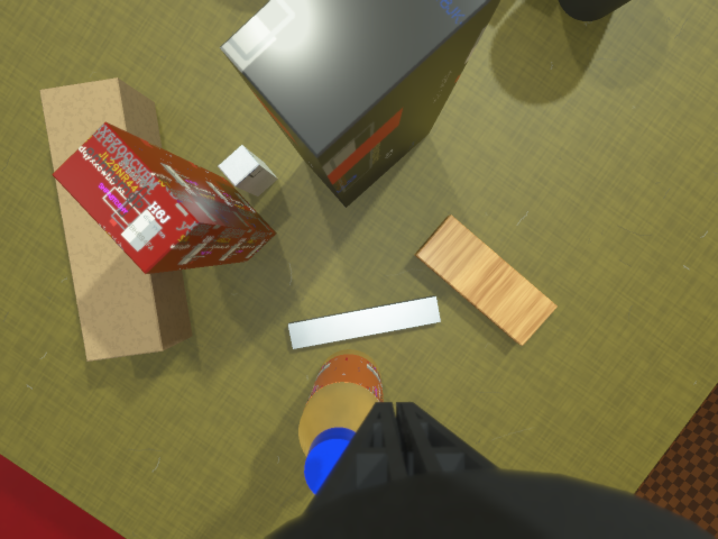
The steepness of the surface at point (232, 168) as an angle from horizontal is 0 degrees.
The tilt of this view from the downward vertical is 3 degrees.
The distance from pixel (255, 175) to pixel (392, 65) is 16 cm.
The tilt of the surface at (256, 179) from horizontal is 90 degrees.
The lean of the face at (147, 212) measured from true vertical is 90 degrees.
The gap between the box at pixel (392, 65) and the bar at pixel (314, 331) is 8 cm.
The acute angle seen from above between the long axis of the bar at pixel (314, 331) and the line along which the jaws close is 11 degrees.
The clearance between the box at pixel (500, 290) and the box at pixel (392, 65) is 5 cm.
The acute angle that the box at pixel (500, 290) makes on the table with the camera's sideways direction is 40 degrees.
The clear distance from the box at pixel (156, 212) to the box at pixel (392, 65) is 5 cm.
